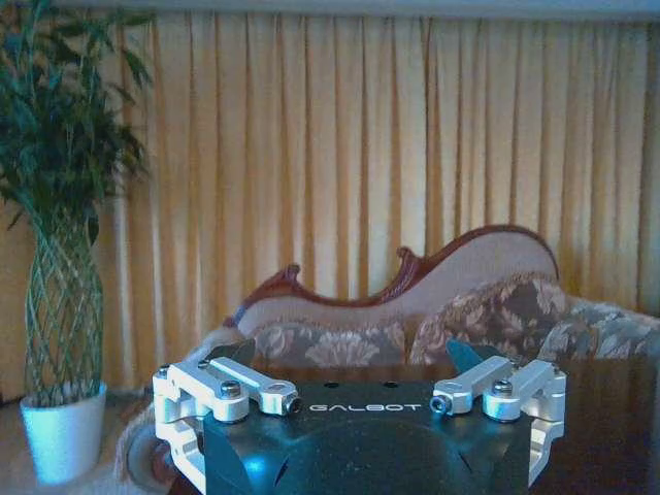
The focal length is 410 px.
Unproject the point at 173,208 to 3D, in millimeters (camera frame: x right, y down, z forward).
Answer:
(-956, -267, 2454)

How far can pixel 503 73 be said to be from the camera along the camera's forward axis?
256.8 centimetres

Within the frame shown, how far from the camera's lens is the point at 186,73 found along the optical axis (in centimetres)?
239.8

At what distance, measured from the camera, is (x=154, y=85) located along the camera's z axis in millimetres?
2388

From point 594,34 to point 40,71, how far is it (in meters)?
3.176

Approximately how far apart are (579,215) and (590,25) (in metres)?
1.218

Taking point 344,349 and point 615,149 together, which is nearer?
point 344,349

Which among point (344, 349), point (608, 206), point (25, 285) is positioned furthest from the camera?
point (608, 206)

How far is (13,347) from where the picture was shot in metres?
2.418

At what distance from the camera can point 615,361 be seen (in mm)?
856

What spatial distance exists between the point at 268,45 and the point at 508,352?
2136 mm

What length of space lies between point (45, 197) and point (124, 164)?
16.84 inches

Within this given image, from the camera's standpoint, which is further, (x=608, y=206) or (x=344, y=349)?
(x=608, y=206)

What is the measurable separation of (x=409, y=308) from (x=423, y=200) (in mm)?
808

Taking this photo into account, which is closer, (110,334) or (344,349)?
(344,349)

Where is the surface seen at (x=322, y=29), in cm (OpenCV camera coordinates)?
(-5.6, -135.1, 243.8)

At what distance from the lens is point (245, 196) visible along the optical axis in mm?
2475

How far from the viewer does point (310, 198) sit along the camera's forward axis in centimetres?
250.2

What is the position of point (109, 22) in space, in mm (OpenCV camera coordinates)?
(-969, -1009, 1758)

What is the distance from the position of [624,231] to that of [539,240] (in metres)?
1.116

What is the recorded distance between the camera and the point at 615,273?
8.931ft

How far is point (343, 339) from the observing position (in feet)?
5.831

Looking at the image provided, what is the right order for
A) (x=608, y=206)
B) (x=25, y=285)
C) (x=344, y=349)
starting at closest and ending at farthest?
1. (x=344, y=349)
2. (x=25, y=285)
3. (x=608, y=206)
